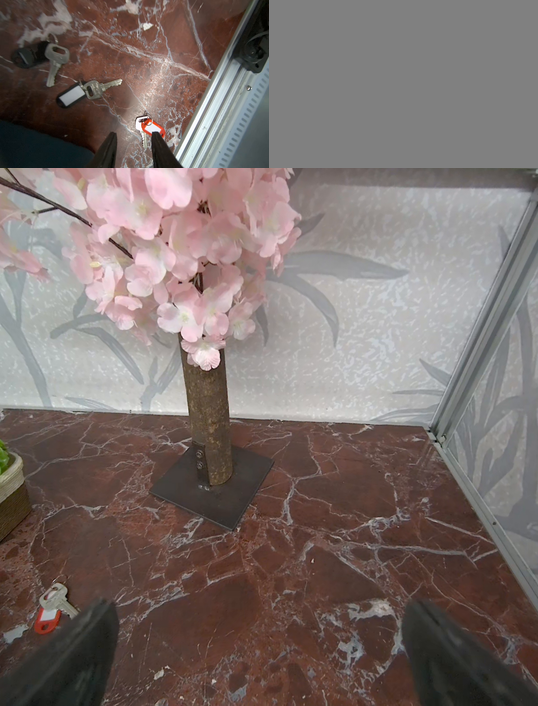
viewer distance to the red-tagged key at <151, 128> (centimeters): 15.6
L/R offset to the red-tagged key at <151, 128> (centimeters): 2.9 right
